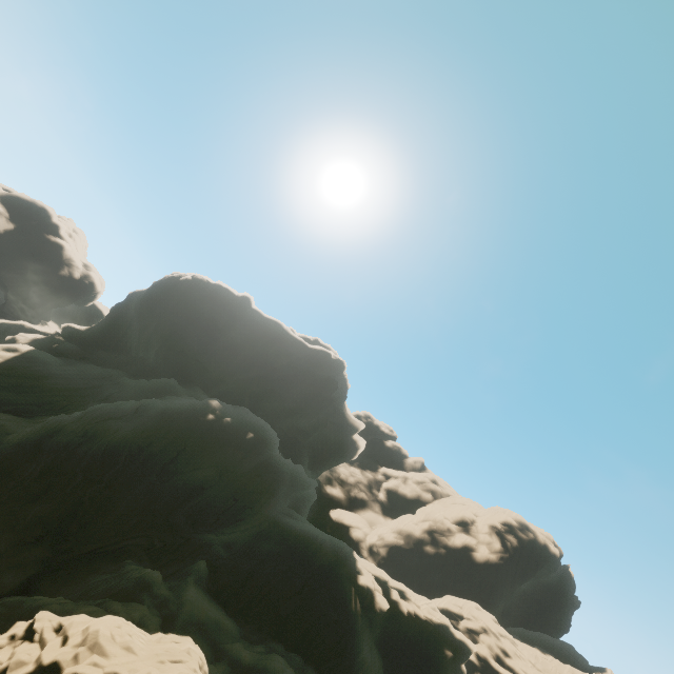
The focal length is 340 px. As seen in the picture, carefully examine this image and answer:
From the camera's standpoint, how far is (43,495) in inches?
1040

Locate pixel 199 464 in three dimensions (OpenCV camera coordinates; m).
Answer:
(-12.49, 11.63, 30.62)

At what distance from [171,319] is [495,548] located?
84202mm

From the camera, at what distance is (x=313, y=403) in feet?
187

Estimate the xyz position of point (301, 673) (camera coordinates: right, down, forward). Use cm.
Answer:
(-270, 2577, 2581)

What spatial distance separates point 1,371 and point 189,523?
29.3 meters

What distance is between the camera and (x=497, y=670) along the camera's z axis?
164ft

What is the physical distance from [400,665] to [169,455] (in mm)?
31593

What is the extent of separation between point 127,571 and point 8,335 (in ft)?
156

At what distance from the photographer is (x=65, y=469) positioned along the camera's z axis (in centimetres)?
2698

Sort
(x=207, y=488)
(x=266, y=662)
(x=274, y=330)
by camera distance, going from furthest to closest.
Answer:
(x=274, y=330), (x=207, y=488), (x=266, y=662)

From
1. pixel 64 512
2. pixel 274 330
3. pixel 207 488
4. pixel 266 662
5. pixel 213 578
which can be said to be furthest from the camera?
pixel 274 330

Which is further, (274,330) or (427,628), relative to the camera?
(274,330)

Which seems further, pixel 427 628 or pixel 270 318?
pixel 270 318

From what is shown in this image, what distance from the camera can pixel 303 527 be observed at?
33.7 metres

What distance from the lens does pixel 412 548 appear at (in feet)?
262

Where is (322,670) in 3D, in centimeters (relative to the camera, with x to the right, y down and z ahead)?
(-116, 2728, 2758)

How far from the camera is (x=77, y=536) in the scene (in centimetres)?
2581

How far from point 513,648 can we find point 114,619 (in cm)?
6677

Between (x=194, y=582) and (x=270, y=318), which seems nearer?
(x=194, y=582)

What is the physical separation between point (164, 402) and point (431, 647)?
36.5m

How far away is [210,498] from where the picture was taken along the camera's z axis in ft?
98.5

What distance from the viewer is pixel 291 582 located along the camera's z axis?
3108 centimetres
